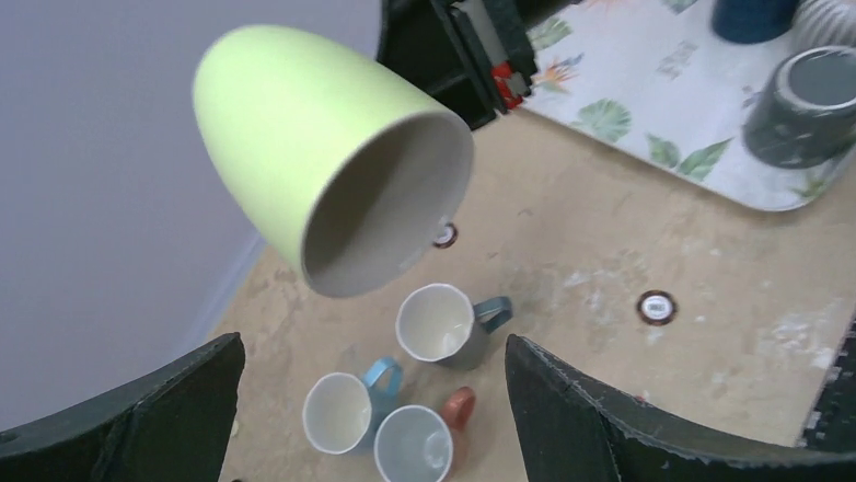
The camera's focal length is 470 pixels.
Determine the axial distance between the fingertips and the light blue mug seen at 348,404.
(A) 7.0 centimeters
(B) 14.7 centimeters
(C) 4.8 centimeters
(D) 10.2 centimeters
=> (B)
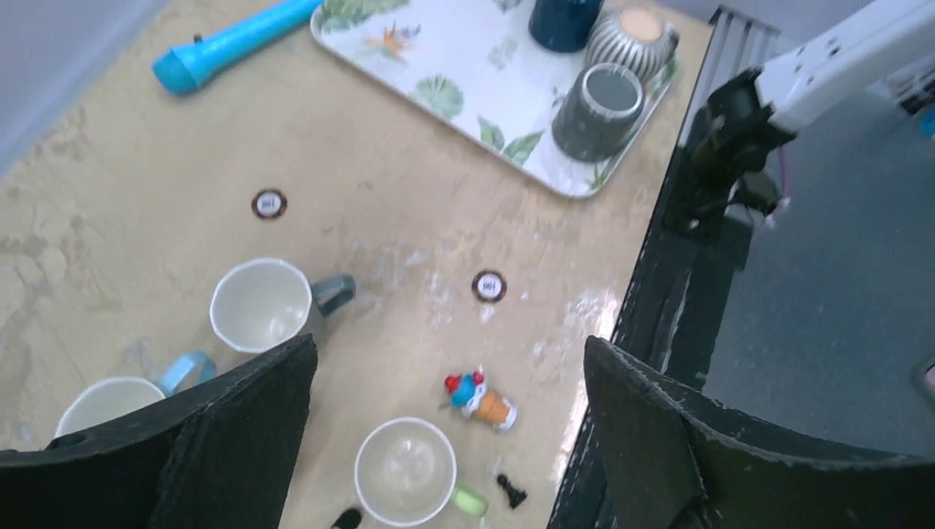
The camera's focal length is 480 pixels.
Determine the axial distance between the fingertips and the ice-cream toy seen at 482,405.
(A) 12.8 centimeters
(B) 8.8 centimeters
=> (A)
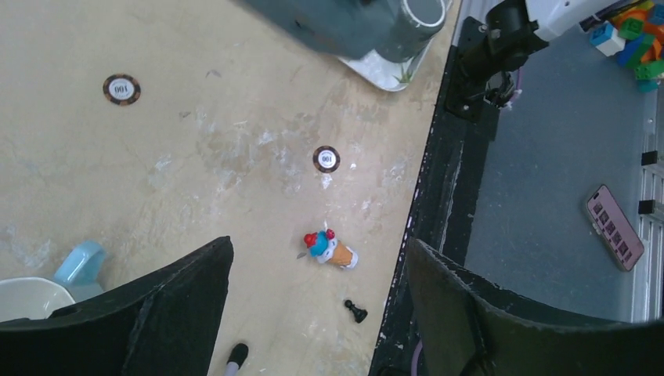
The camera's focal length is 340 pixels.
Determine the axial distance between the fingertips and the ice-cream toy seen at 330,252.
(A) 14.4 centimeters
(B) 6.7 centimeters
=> (A)
